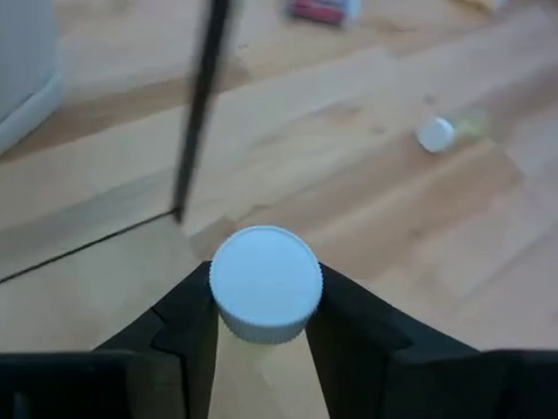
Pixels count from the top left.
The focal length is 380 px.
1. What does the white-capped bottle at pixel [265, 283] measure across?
roughly 2.6 cm
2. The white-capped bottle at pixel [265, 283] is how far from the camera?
I'd estimate 8.4 cm.
